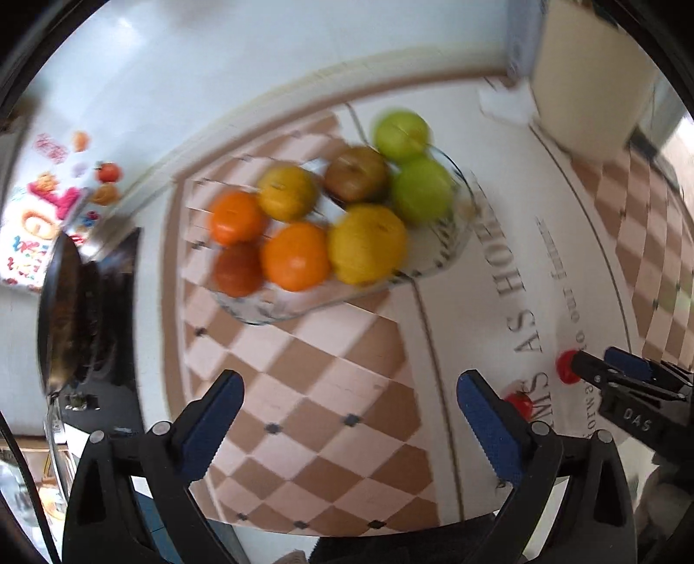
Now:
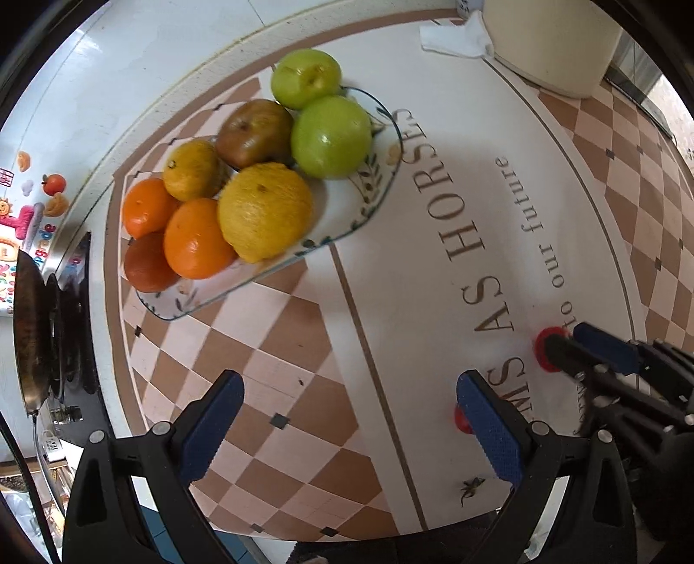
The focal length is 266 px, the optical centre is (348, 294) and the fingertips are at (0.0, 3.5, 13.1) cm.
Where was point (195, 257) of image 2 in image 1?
[297, 272]
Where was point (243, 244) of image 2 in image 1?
[356, 268]
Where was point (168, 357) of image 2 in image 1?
[235, 358]
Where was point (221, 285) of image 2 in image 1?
[317, 299]
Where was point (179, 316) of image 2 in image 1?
[267, 322]
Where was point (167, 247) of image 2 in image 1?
[268, 259]
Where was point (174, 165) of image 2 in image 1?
[284, 188]
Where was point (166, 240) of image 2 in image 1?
[267, 252]
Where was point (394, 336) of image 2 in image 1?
[457, 351]
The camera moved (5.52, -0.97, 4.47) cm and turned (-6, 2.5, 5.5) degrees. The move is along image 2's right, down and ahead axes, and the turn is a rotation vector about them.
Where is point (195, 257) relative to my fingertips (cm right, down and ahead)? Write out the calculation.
In image 1: (297, 272)
Lens distortion: too large to triangulate
Depth by eye: about 15.9 cm
Right of the camera: about -10.4 cm
Down from the camera: about -2.5 cm
Offset = (right, down, depth) - fingertips = (-10.4, -2.5, 15.9) - (0.0, 3.5, 13.1) = (-10.4, -6.0, 2.8) cm
Would the fingertips close on that exact spot? no
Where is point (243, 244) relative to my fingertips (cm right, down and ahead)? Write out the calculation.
In image 1: (356, 268)
Lens distortion: too large to triangulate
Depth by eye: about 14.6 cm
Right of the camera: about -6.2 cm
Down from the camera: about -3.0 cm
Offset = (right, down, depth) - fingertips = (-6.2, -3.0, 14.6) - (0.0, 3.5, 13.1) = (-6.2, -6.5, 1.5) cm
Would the fingertips close on that exact spot? no
